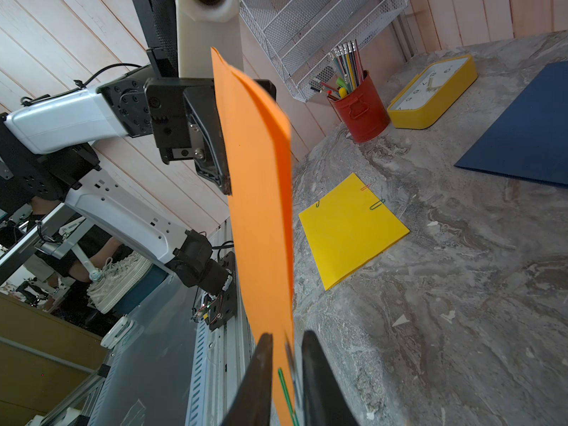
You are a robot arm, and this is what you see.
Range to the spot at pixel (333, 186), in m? about 0.539 m
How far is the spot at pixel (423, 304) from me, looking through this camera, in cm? about 27.0 cm
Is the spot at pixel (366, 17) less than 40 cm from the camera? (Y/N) N
